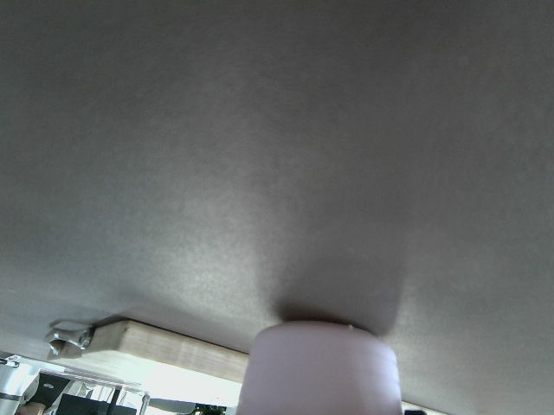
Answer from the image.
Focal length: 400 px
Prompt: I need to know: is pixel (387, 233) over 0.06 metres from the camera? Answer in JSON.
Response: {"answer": true}

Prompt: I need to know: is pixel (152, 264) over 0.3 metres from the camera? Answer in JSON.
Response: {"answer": false}

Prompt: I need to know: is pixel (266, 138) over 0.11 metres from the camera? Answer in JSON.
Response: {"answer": false}

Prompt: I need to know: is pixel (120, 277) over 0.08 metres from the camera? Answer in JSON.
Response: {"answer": true}

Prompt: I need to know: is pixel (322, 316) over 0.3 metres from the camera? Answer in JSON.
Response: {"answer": false}

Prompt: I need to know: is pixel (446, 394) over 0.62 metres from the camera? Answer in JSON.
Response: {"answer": false}

